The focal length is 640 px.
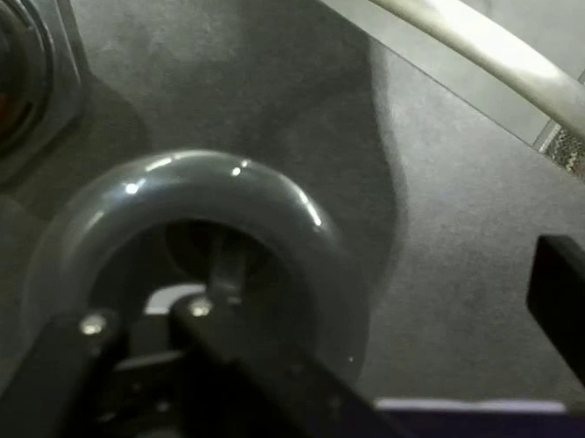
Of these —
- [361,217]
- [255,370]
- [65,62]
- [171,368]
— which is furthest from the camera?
[361,217]

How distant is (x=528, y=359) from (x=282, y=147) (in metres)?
0.149

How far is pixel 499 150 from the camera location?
283mm

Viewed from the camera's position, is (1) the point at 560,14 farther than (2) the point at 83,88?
Yes

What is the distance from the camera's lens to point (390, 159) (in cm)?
28.0

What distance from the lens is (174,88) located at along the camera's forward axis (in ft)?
0.881

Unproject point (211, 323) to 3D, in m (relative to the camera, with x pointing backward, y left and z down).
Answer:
(-0.114, 0.014, 0.018)

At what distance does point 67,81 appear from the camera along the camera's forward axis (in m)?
0.260

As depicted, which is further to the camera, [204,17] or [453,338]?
[453,338]

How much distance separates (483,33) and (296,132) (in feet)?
0.495

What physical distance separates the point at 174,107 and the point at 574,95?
23.7 cm

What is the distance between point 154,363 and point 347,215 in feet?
0.588

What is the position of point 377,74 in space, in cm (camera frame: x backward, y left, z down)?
(-27.3, -3.6, -6.2)

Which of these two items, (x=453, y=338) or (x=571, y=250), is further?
(x=453, y=338)

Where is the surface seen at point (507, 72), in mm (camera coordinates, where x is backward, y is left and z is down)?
(-368, -123, -84)

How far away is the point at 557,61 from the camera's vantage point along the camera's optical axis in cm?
116.8

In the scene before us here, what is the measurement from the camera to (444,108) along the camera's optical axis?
27.8 centimetres

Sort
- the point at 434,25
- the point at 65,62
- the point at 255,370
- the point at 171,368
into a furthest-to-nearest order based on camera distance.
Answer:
the point at 434,25 > the point at 65,62 > the point at 171,368 > the point at 255,370

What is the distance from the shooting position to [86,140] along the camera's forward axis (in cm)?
27.1

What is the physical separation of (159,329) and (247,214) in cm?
4.2

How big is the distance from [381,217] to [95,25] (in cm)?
14.6

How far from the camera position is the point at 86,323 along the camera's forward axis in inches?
4.31

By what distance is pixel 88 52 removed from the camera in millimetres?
264
